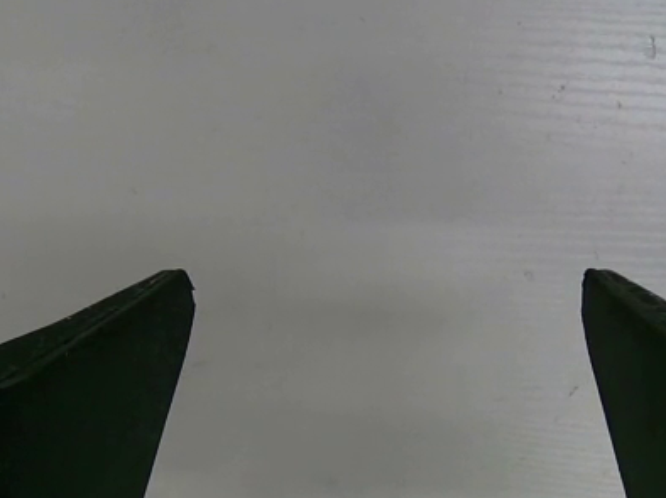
From this vantage point, how far off is the point at 453,146, in inches?

9.3 inches

what is distance of the point at 445,93 to the camera
Use inches.

9.2 inches

the depth at the point at 453,314, in inches?

9.5 inches

From the camera, how far is the point at 222,21, in inches?

9.8 inches

distance from the point at 445,93 to the point at 365,384, in inches?

4.4 inches

Under 2 inches from the camera, the point at 16,460?

No

For the log: distance between the point at 222,21 and the point at 112,324, in inches?

6.4 inches

